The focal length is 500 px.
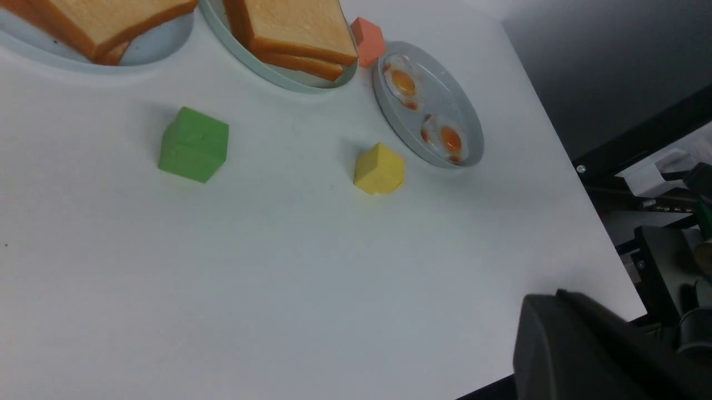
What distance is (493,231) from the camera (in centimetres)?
61.2

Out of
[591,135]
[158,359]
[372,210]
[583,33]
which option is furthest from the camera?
[591,135]

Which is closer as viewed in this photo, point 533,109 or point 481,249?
point 481,249

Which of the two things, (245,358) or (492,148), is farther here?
(492,148)

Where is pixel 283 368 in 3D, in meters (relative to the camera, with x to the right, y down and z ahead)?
(-0.051, 0.110, 0.340)

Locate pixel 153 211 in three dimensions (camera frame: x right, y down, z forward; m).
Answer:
(-0.134, 0.003, 0.330)

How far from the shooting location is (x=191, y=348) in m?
0.30

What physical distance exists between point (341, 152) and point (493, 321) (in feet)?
0.78

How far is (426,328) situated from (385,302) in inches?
1.99

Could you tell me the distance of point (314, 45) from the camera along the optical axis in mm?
472

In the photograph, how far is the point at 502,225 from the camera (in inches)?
25.05

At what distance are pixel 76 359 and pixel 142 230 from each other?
86 millimetres

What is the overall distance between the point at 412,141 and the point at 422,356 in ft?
0.79

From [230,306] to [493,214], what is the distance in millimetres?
396

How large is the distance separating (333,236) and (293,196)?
0.159 ft

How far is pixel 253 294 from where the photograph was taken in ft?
1.15

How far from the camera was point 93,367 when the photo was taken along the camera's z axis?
0.876 feet

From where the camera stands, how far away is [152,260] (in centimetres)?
31.5

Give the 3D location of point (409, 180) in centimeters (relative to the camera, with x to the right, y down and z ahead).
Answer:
(5.6, -2.8, 54.5)

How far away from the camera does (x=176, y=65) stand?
0.40m

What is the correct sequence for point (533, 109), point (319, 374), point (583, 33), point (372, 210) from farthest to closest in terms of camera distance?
point (583, 33) → point (533, 109) → point (372, 210) → point (319, 374)

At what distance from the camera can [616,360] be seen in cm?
9.2
